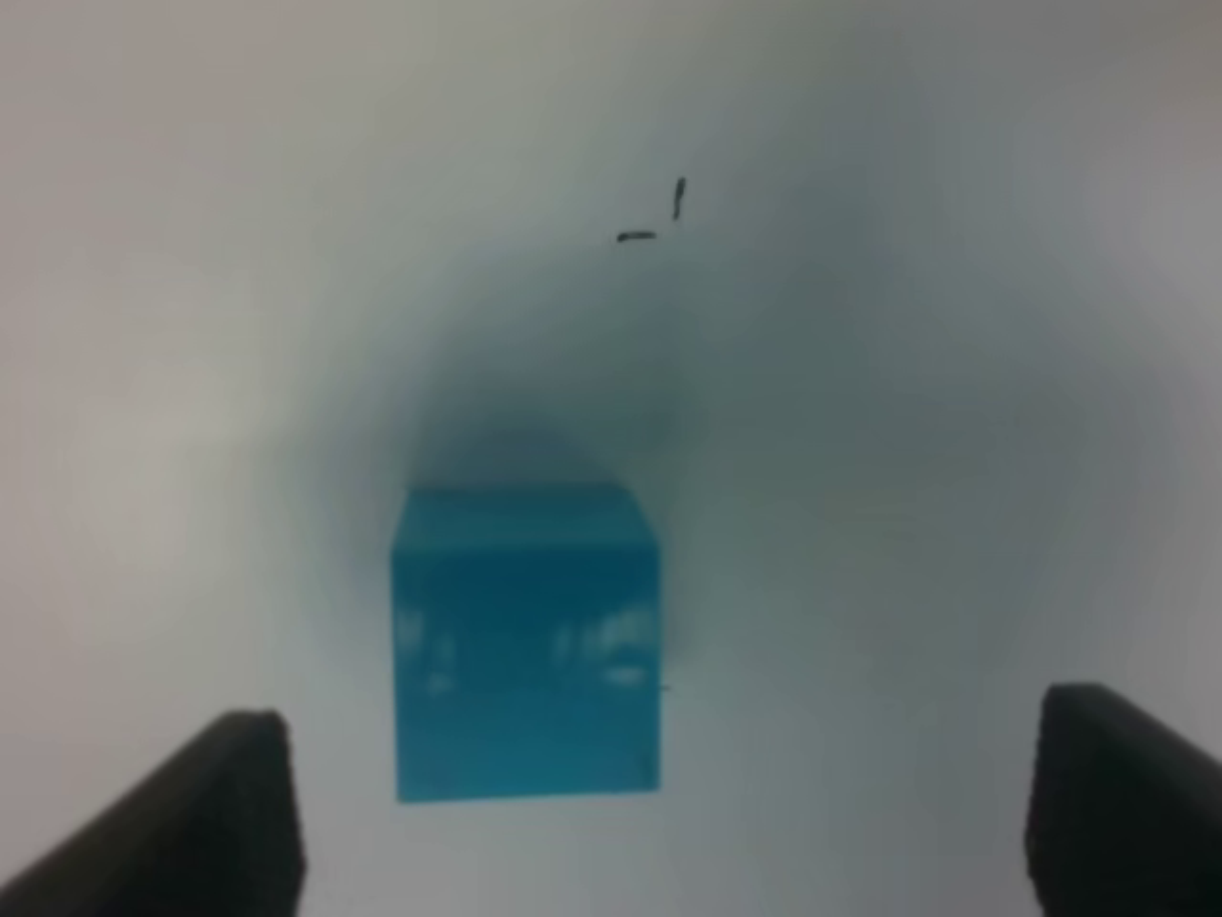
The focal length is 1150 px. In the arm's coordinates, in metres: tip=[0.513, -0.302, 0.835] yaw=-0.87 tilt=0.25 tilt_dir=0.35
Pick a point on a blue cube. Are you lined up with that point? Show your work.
Blue cube: pixel (527, 640)
Spot straight below the gripper: (606, 616)
Offset right in the picture ≈ -0.012 m
Offset up in the picture ≈ -0.003 m
Picture right, in the arm's axes = (cos(yaw), sin(yaw)) = (cos(-0.87), sin(-0.87)) = (0.645, -0.764)
Picture up, in the arm's axes = (-sin(yaw), cos(yaw)) = (0.764, 0.645)
Move = offset right × picture right + offset up × picture up = -0.012 × (0.645, -0.764) + (-0.003) × (0.764, 0.645) = (-0.010, 0.007) m
New position = tip + move = (0.513, -0.302) + (-0.010, 0.007) = (0.503, -0.295) m
Distance to move = √((-0.010)² + 0.007²) = 0.012 m
Lined up (within 0.02 m)? 0.012 < 0.02, so yes
